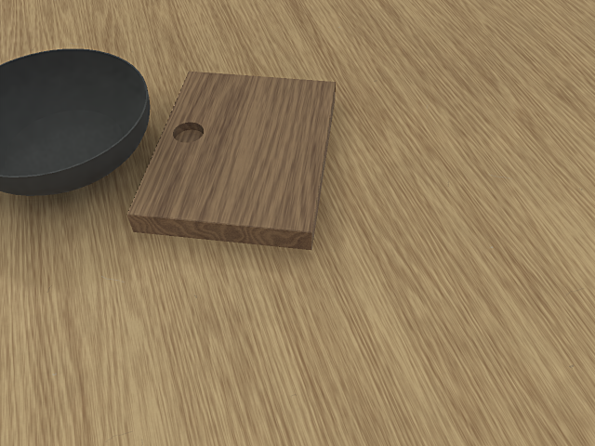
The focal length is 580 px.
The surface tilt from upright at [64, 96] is 52 deg.
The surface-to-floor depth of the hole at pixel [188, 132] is 0.7 cm.
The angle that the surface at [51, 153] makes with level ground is 0 deg.
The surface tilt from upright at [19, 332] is 90 deg.
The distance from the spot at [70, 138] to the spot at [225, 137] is 11.5 cm.
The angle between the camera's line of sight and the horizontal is 50 deg.
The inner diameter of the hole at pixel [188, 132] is 2.1 cm.
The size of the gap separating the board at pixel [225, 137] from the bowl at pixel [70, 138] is 1.0 cm.
